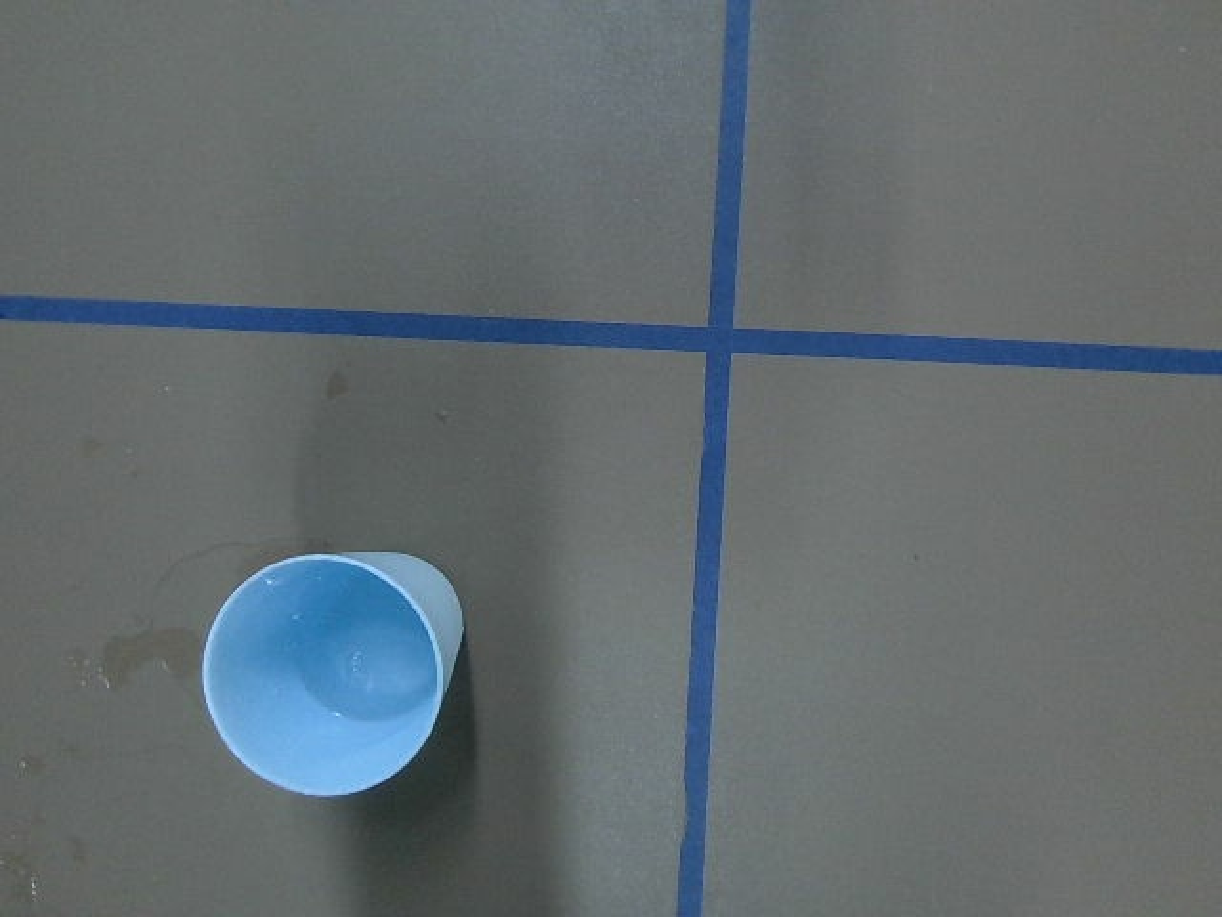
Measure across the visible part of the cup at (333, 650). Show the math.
Real size ~ 8.9 cm
Endpoints: (333, 554), (333, 793)
Size in the image = 793 - 554 = 239 px
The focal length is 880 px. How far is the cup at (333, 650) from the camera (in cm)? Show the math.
Depth = focal length * real size / size in the image = 880 * 8.9 / 239 = 32.8 cm
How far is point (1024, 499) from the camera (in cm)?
35.2
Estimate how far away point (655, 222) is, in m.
0.354
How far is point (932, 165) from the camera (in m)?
0.350
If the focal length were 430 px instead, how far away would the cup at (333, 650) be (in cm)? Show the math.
Depth = focal length * real size / size in the image = 430 * 8.9 / 239 = 16.0 cm
